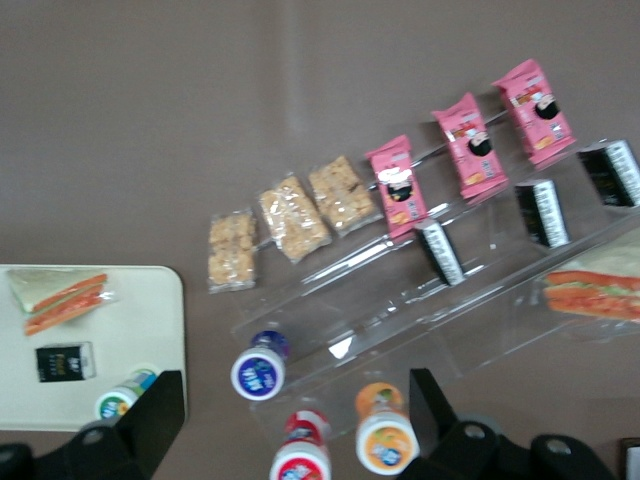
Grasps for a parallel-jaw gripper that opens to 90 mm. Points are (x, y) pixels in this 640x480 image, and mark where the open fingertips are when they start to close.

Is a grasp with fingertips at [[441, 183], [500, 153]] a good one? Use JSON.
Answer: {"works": true}

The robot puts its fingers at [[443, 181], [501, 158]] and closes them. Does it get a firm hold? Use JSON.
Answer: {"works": true}

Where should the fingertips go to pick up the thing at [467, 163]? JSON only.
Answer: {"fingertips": [[434, 167], [494, 138]]}

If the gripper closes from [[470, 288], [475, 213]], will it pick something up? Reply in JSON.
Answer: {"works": false, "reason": "misses"}

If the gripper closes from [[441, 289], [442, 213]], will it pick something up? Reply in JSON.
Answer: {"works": true}

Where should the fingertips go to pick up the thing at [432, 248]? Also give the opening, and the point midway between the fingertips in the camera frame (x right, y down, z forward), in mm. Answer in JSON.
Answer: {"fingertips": [[417, 260], [456, 241]], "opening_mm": 50, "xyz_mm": [132, 13, 453]}

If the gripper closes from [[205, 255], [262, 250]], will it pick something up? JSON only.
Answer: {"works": true}

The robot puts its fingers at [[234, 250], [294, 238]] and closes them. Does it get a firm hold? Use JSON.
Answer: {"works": false, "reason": "finger_hits_object"}

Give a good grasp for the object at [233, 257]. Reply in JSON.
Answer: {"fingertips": [[205, 252], [263, 254]]}

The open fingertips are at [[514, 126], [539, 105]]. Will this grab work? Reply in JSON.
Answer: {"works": false, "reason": "too_narrow"}

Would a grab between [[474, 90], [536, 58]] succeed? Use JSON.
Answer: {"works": false, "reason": "off_balance"}

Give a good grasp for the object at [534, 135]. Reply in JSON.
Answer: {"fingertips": [[488, 116], [549, 81]]}

